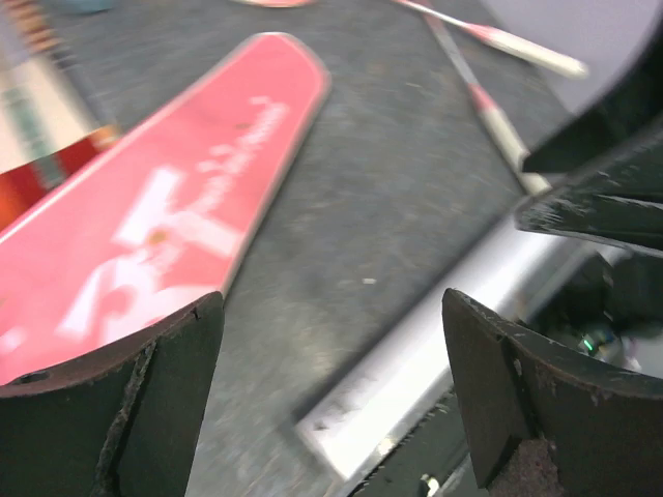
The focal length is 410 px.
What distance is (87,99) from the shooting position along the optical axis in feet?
1.341

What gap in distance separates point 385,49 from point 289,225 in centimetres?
29.9

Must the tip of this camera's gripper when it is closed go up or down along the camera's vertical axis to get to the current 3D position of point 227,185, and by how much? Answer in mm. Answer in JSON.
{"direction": "up", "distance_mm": 83}

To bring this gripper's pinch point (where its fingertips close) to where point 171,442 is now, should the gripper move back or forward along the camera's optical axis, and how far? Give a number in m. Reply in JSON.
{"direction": "back", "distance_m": 0.046}

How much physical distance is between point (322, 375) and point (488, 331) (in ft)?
1.081

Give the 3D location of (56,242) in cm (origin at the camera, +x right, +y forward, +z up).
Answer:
(-24.4, 34.9, 0.6)

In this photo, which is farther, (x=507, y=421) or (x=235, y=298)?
(x=235, y=298)

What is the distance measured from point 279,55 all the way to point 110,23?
0.187m

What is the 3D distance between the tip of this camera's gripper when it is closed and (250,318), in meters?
0.275

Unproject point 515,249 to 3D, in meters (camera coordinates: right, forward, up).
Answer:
(0.202, 0.460, 0.001)

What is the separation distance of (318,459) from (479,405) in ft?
1.067

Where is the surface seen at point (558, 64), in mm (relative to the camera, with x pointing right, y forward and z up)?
(341, 620, 286)

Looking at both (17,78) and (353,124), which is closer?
(17,78)

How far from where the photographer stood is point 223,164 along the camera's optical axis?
414 mm

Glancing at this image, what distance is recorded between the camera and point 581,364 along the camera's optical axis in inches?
3.27

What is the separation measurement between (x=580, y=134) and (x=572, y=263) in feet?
1.068

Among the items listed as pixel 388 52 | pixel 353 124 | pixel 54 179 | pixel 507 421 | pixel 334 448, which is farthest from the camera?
pixel 388 52

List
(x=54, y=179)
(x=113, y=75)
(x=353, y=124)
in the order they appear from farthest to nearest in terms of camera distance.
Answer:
1. (x=353, y=124)
2. (x=113, y=75)
3. (x=54, y=179)

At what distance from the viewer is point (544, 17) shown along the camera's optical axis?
619mm

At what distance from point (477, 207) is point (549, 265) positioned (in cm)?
12.5

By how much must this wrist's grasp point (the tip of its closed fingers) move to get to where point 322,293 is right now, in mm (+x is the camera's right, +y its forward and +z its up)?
(-14, 287, -28)

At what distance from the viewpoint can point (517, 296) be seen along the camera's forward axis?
512mm

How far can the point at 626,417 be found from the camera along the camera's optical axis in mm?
55

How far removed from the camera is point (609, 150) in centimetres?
25.9

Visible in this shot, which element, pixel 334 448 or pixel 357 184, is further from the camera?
pixel 357 184

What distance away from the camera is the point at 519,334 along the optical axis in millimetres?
102

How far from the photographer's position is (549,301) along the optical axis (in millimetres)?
520
